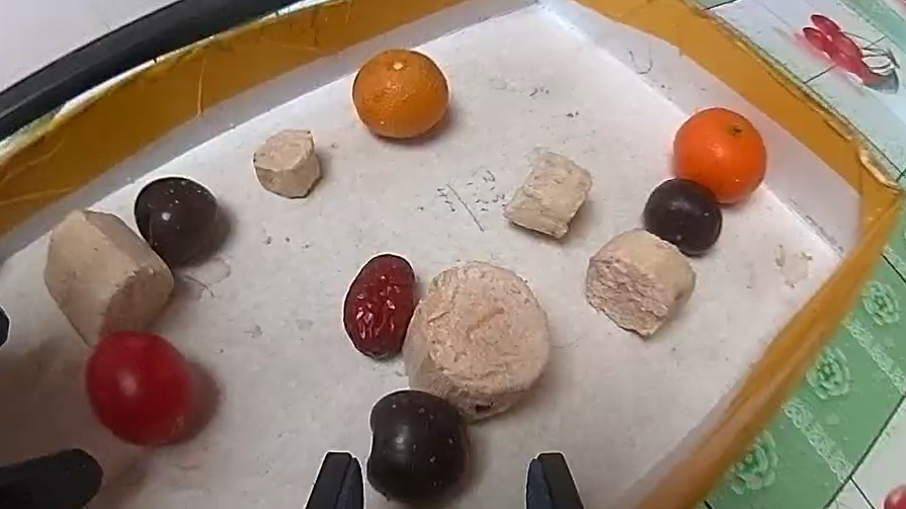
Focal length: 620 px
i want the red tomato at x=138, y=382 where the small orange at x=717, y=144 is. how far left/right, up/down and forward/back in camera terms? A rough figure will do.
Right: 0.17m / up: 0.07m / forward: 0.05m
The dark round fruit at x=419, y=436 is where the red tomato at x=138, y=382 has to end up. Which way does it move, left or right?
Right
Should the dark round fruit at x=419, y=436 go down or up in the frame in order to reach the small orange at x=717, y=144?
Up
